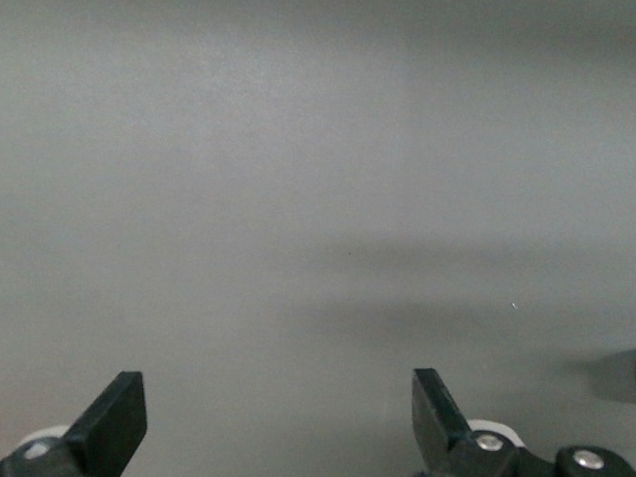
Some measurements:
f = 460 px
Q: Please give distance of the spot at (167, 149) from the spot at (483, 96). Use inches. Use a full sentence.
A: As the crow flies, the spot at (167, 149) to the spot at (483, 96) is 13.2 in.
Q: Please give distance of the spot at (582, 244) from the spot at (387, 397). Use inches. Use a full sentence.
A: As the crow flies, the spot at (582, 244) to the spot at (387, 397) is 10.8 in.
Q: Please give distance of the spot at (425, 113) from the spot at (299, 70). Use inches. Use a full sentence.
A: As the crow flies, the spot at (425, 113) to the spot at (299, 70) is 5.5 in.
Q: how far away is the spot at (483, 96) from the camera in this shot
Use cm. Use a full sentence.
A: The camera is separated from the spot at (483, 96) by 47.2 cm.
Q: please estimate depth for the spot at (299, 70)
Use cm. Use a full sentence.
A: From where the picture was taken, the spot at (299, 70) is about 46.8 cm away.
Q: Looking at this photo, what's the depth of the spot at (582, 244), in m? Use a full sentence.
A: The z-distance from the camera to the spot at (582, 244) is 0.501 m.
